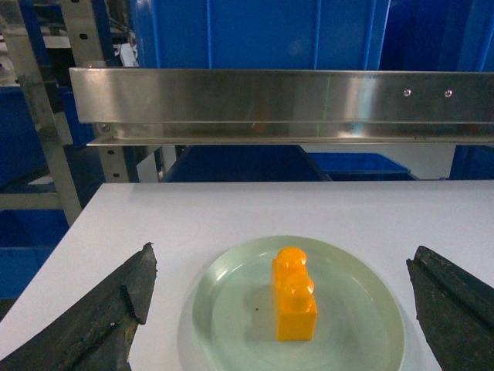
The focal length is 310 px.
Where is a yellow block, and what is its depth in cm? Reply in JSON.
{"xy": [293, 297], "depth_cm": 24.6}
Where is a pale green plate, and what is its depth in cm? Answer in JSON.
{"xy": [370, 325], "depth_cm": 27.6}
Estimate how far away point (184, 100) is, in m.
0.410
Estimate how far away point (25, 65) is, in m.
0.486
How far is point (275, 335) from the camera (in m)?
0.264
